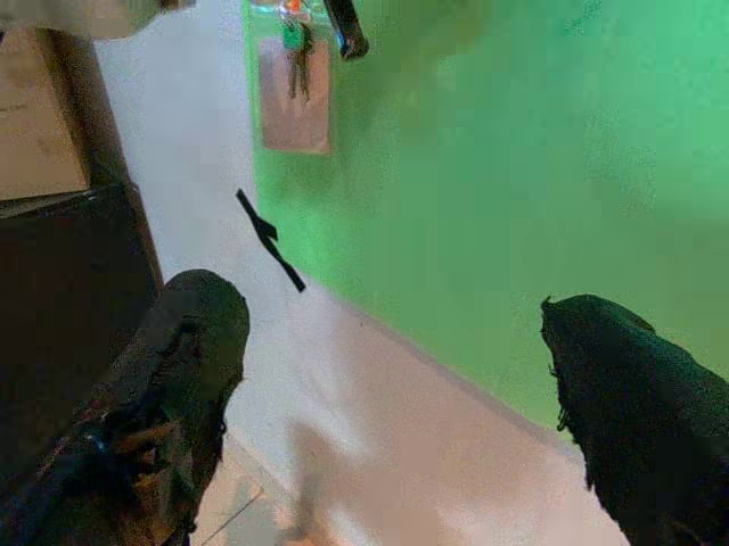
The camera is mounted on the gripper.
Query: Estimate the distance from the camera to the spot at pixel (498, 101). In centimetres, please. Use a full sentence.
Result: The distance between the lens and the spot at pixel (498, 101) is 25.3 centimeters.
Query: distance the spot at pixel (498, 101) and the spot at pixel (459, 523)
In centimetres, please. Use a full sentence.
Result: In the real scene, the spot at pixel (498, 101) and the spot at pixel (459, 523) are separated by 40.4 centimeters, point to point.
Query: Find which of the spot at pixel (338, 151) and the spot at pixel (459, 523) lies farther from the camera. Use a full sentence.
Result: In terms of distance to the camera, between the spot at pixel (338, 151) and the spot at pixel (459, 523) the larger belongs to the spot at pixel (459, 523).
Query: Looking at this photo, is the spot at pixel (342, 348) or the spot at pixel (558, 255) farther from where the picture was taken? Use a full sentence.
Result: From the camera's viewpoint, the farther of the spot at pixel (342, 348) and the spot at pixel (558, 255) is the spot at pixel (342, 348).
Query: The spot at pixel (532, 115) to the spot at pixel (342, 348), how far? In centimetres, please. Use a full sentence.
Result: The distance of the spot at pixel (532, 115) from the spot at pixel (342, 348) is about 29.9 centimeters.
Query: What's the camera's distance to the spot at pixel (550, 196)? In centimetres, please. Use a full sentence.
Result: Looking through the camera, the spot at pixel (550, 196) is about 25.5 centimeters away.
